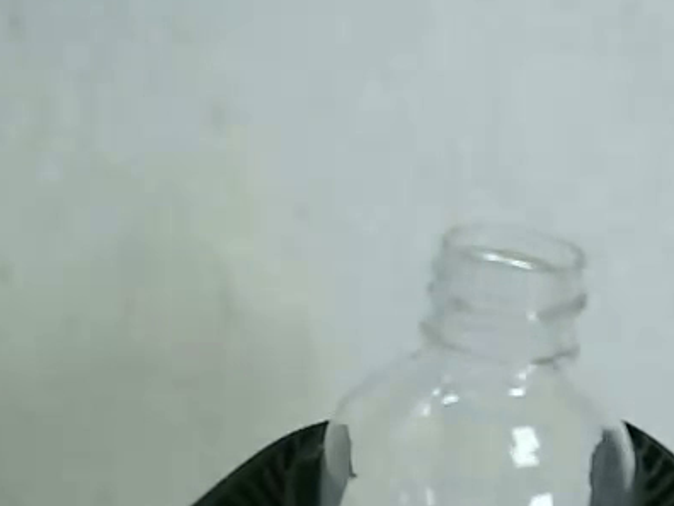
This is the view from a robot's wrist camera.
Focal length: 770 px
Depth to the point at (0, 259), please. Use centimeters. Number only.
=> 19.1
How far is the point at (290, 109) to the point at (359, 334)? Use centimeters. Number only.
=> 6.3
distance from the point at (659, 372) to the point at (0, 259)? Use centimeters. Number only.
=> 17.7
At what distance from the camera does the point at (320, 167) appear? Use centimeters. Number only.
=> 21.0
